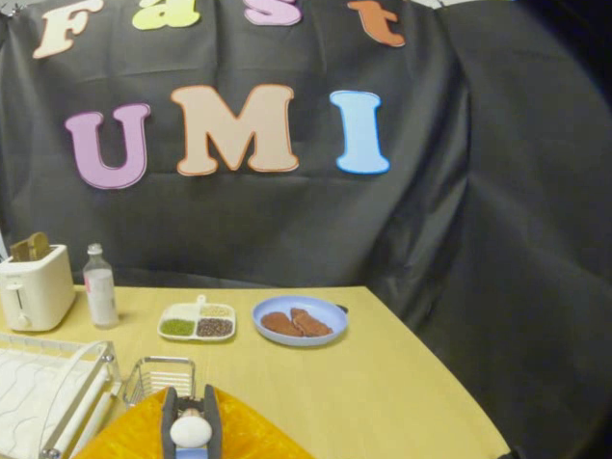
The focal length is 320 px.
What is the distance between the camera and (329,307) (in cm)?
69.3

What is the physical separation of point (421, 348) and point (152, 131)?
0.968 metres

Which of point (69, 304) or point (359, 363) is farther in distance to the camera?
point (69, 304)

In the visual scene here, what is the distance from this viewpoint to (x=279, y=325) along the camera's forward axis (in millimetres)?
620

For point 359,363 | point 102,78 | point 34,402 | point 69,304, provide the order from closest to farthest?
point 34,402, point 359,363, point 69,304, point 102,78

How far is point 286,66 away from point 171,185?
59.3 cm

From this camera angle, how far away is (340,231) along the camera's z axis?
97.7 cm

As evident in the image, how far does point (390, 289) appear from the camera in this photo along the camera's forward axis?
3.390 ft

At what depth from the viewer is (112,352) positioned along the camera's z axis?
0.354m

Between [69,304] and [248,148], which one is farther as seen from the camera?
[248,148]

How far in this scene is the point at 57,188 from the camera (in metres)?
0.801

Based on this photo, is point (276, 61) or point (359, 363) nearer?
point (359, 363)

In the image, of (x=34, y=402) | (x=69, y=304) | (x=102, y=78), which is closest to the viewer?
(x=34, y=402)

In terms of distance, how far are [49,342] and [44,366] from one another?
2.98 inches

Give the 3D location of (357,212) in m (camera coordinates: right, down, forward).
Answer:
(0.162, -0.062, 0.980)

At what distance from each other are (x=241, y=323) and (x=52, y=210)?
0.789 meters

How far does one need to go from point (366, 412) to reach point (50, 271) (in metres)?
0.689

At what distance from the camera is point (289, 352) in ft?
1.775

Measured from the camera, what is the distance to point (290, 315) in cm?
67.2

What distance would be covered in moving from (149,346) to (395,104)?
1.083 meters

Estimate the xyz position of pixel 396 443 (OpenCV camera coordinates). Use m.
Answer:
(0.160, 0.311, 0.326)

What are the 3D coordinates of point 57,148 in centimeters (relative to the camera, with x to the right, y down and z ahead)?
(-78.5, -35.6, 78.4)

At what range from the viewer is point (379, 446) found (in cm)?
32.0
